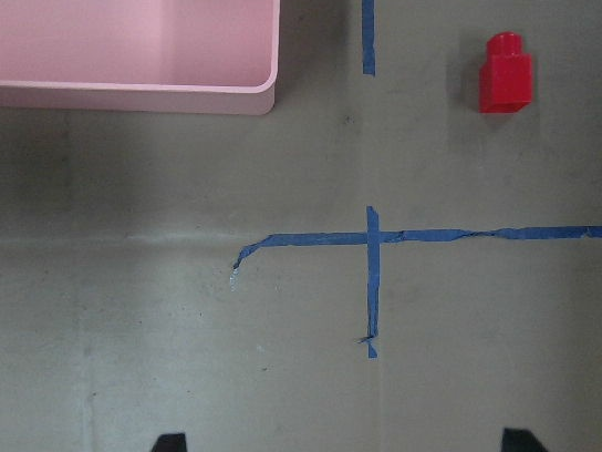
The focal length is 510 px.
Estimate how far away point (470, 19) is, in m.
0.42
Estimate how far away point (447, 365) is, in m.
0.44
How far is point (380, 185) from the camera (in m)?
0.43
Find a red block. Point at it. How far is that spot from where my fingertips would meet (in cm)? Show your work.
Where the fingertips would meet: pixel (341, 442), depth ≈ 16.0 cm
Red block: pixel (506, 71), depth ≈ 39.1 cm
Ahead = object depth − fingertip depth = 39.1 − 16.0 = 23.1 cm
Right of the fingertips ≈ 14.2 cm
Down from the fingertips ≈ -19.9 cm
Distance = √(ahead² + right² + down²) = √(23.1² + 14.2² + (-19.9)²) = 33.6 cm
